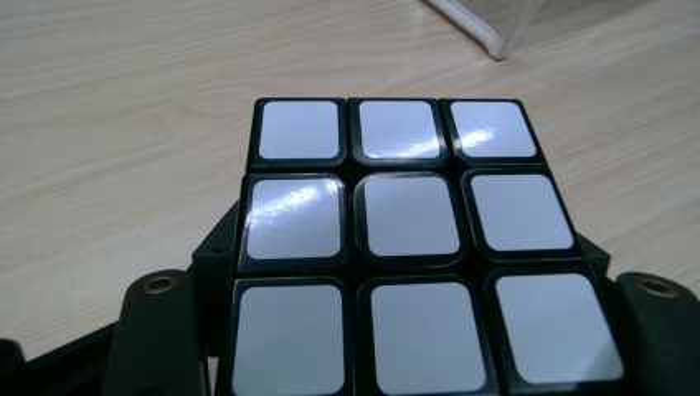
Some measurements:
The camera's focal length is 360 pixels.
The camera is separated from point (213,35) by 22 centimeters.
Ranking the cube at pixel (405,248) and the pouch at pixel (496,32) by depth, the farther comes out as the pouch.
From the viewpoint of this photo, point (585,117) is 19 centimeters away.
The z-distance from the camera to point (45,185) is 15 centimeters.
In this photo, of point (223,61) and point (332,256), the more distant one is point (223,61).
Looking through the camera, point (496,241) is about 7 centimeters away.
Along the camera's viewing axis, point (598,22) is 24 centimeters out.
